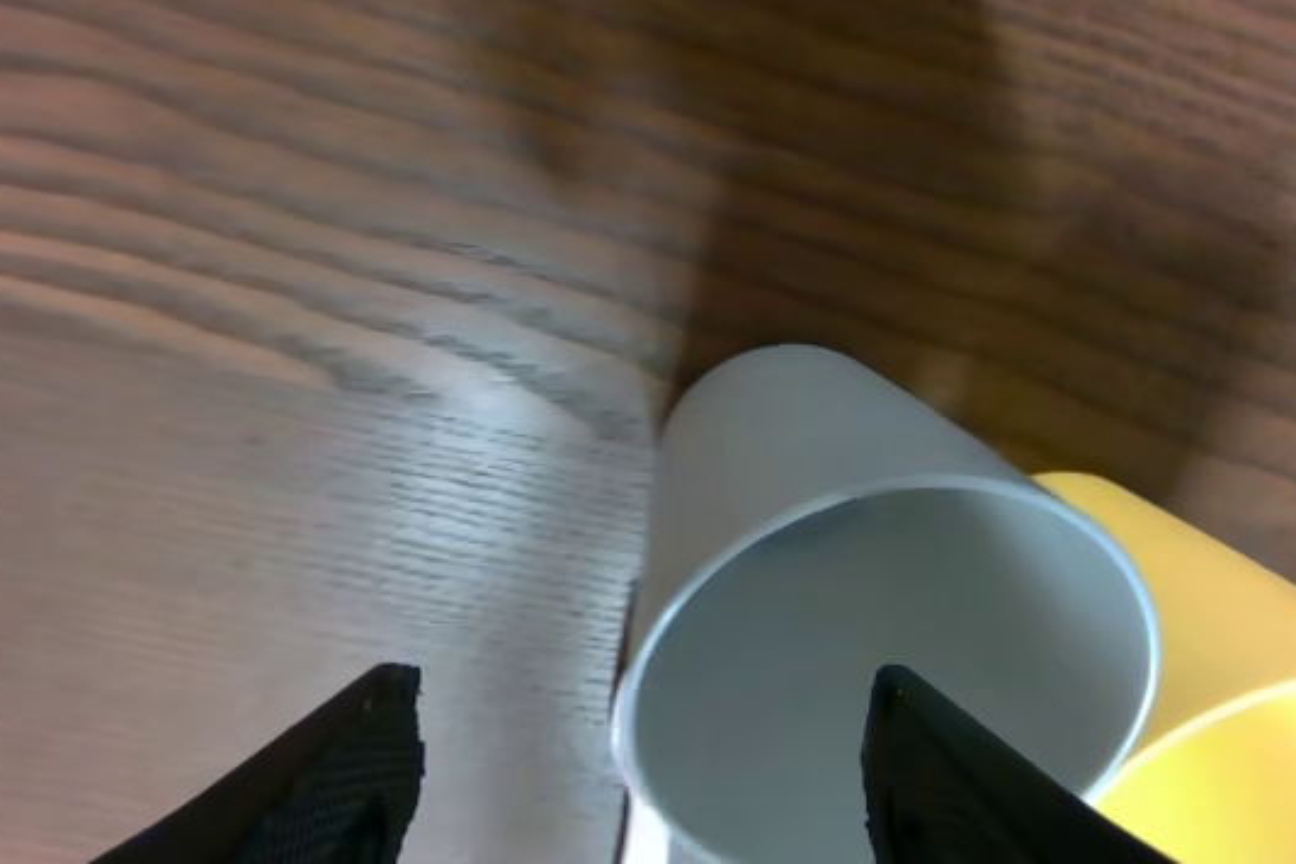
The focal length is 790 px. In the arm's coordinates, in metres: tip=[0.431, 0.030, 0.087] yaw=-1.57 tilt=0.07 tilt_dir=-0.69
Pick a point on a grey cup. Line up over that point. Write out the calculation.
Grey cup: pixel (879, 634)
Going straight down, the gripper lands at: (606, 411)
Gap right in the image ≈ 0.056 m
Gap up in the image ≈ -0.033 m
Image right, in the arm's axes = (cos(yaw), sin(yaw)) = (cos(-1.57), sin(-1.57)) = (0.001, -1.000)
Image up, in the arm's axes = (-sin(yaw), cos(yaw)) = (1.000, 0.001)
Move = gap right × image right + gap up × image up = 0.056 × (0.001, -1.000) + (-0.033) × (1.000, 0.001) = (-0.033, -0.056) m
New position = tip + move = (0.431, 0.030) + (-0.033, -0.056) = (0.398, -0.026) m
Distance to move = √((-0.033)² + (-0.056)²) = 0.065 m
Already lined up (within 0.02 m)? 0.065 ≥ 0.02, so no
